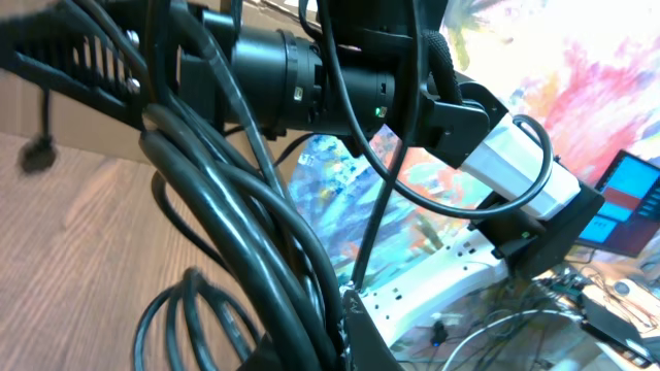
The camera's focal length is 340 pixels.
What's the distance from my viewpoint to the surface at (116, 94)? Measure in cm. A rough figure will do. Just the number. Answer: 17
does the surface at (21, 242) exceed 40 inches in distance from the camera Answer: no
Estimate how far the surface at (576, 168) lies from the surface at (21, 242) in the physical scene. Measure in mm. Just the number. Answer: 1551
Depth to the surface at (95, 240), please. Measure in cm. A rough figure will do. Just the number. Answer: 57
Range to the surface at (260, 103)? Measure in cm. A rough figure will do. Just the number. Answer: 19
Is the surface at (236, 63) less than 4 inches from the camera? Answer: no
